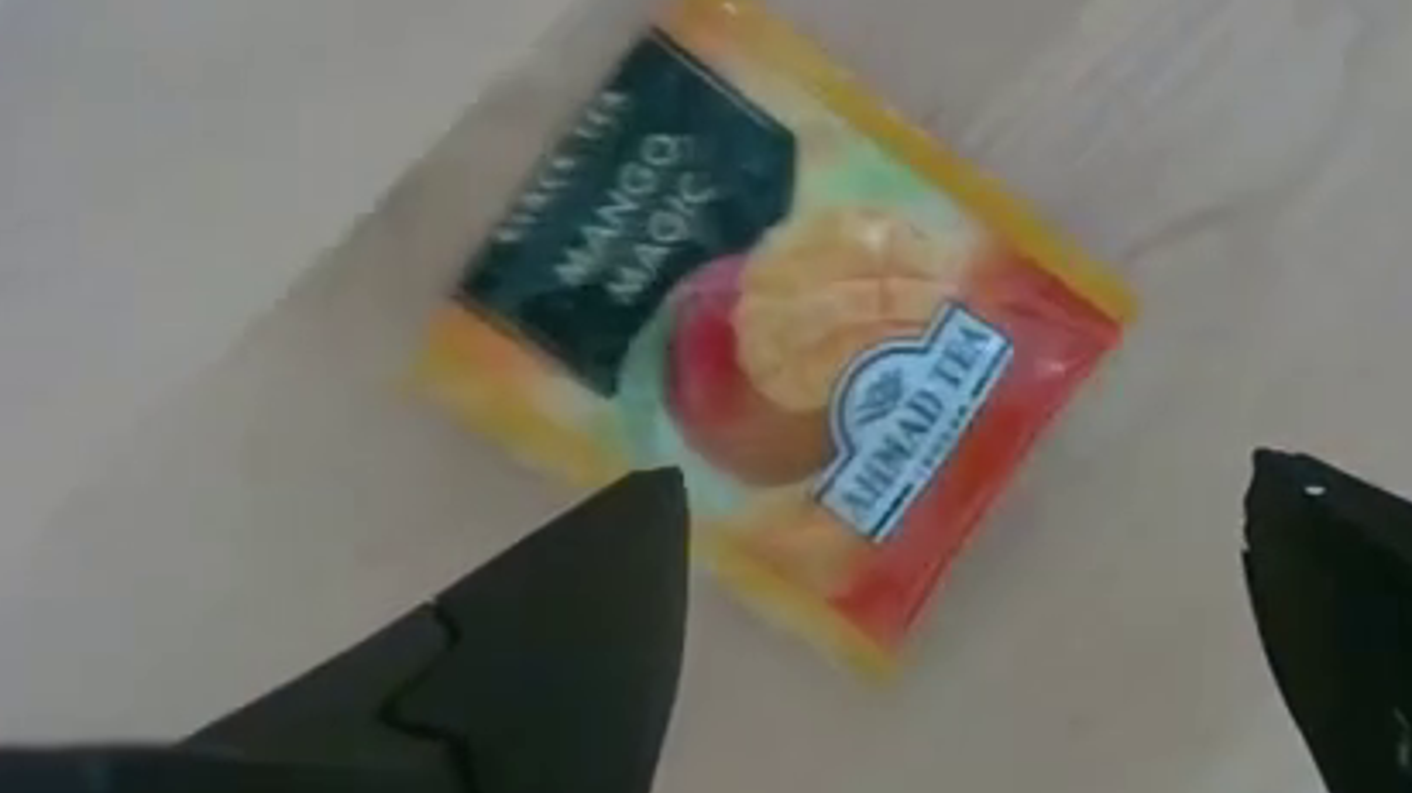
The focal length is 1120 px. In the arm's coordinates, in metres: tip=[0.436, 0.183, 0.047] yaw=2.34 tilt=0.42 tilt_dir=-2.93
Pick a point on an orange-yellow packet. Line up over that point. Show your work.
Orange-yellow packet: at (767, 303)
Going straight down, the gripper lands at: (862, 434)
Error right in the image ≈ -0.012 m
Error up in the image ≈ 0.017 m
Image right, in the arm's axes = (cos(yaw), sin(yaw)) = (cos(2.34), sin(2.34)) = (-0.696, 0.718)
Image up, in the arm's axes = (-sin(yaw), cos(yaw)) = (-0.718, -0.696)
Move = error right × image right + error up × image up = -0.012 × (-0.696, 0.718) + 0.017 × (-0.718, -0.696) = (-0.004, -0.020) m
Target = tip + move = (0.436, 0.183) + (-0.004, -0.020) = (0.432, 0.163) m
Length of the move = √((-0.004)² + (-0.020)²) = 0.02040 m
Lined up to begin with (within 0.02 m)? 0.02040 ≥ 0.02, so no
